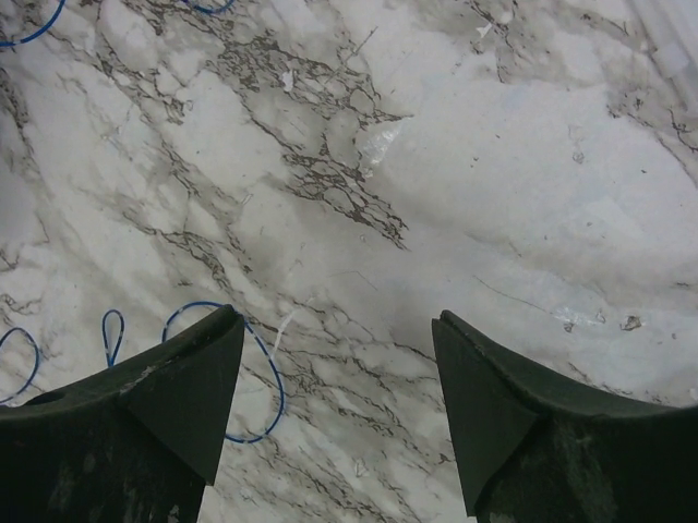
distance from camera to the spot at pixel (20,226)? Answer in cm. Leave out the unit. 23.4
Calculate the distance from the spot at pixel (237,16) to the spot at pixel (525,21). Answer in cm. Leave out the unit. 12.5
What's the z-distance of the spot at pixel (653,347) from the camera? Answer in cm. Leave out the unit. 18.3
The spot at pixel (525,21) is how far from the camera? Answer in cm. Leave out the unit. 17.1
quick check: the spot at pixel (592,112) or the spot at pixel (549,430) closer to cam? spot at pixel (549,430)
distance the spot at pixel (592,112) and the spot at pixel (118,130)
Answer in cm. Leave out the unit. 21.9
